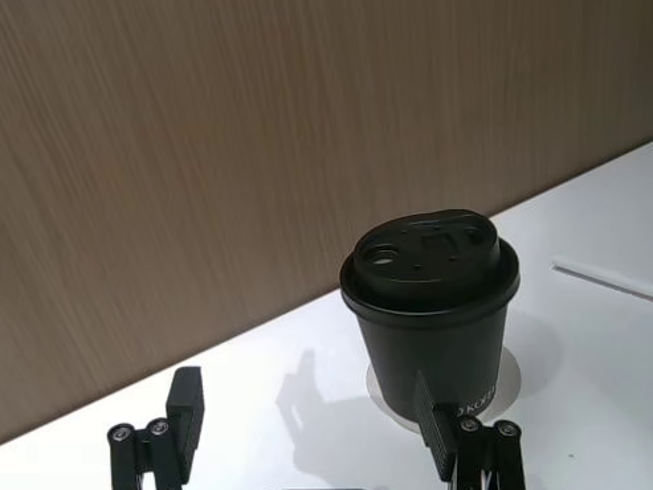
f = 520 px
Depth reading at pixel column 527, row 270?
About 41.8 cm from the camera.
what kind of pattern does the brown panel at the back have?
it has a fine, streaky wood grain pattern.
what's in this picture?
a black takeaway cup with a lid sits on a white surface in front of a wood-look panel, with two dark gripper fingers in the foreground and a thin white stick-like thing off to the right.
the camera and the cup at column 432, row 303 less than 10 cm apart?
nope
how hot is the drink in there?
can't tell from a photo.
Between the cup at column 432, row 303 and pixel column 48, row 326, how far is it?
That's roughly 25.3 cm.
